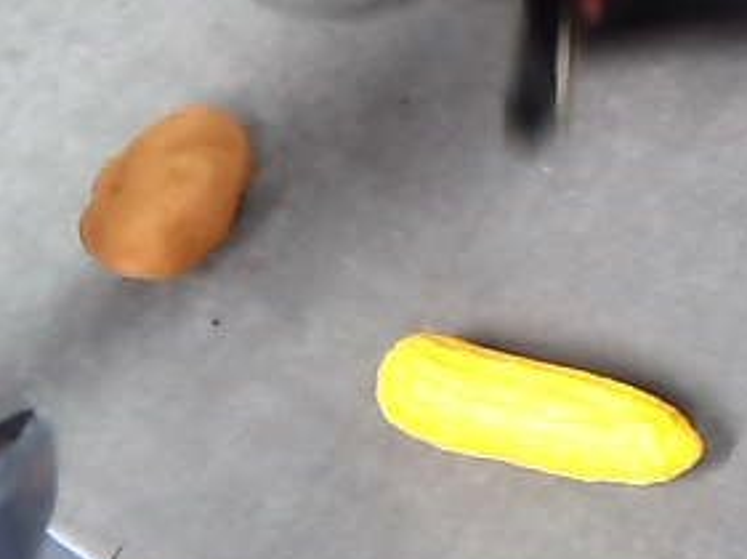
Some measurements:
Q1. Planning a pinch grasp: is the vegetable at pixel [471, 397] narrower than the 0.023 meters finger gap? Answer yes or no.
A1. No

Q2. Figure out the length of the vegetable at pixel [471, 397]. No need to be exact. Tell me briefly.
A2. That's around 0.13 meters.

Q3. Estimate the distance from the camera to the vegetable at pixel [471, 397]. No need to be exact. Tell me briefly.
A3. Somewhere near 0.46 meters.

